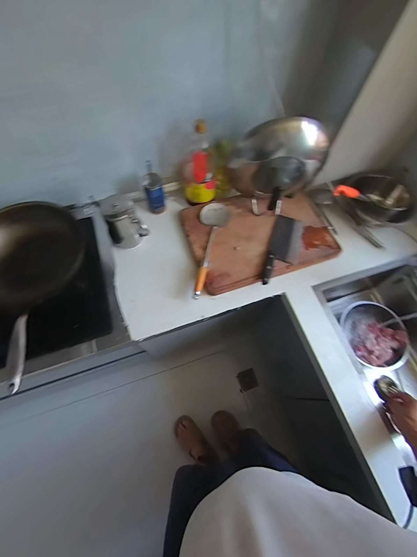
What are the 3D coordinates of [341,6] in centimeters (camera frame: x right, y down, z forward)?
(33.1, -67.9, 62.5)

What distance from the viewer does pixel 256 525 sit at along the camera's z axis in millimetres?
289

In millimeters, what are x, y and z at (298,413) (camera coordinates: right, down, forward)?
(416, 624, 1163)

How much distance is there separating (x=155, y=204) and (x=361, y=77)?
67.3cm

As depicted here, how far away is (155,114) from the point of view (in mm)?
767

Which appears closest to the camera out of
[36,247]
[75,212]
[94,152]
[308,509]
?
[308,509]

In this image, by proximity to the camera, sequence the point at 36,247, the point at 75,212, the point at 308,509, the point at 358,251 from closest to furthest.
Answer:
the point at 308,509
the point at 36,247
the point at 75,212
the point at 358,251

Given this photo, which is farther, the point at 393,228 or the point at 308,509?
the point at 393,228

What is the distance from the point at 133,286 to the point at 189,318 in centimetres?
21.2

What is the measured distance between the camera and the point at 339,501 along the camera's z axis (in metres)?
0.316

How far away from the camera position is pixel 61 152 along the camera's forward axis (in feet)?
2.533

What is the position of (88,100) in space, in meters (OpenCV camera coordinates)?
(-0.337, -0.498, 0.704)

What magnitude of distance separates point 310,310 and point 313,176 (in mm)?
467

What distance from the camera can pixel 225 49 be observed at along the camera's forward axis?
0.641 metres

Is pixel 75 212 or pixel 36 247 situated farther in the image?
pixel 75 212

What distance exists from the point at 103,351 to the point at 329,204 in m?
0.961

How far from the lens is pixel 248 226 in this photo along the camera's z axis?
36.36 inches

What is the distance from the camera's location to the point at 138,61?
2.145 ft

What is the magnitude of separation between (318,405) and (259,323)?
405mm

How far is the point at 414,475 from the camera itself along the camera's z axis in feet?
1.674

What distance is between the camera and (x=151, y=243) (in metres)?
0.865

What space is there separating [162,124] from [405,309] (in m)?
1.235

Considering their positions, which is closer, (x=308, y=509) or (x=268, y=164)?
(x=308, y=509)
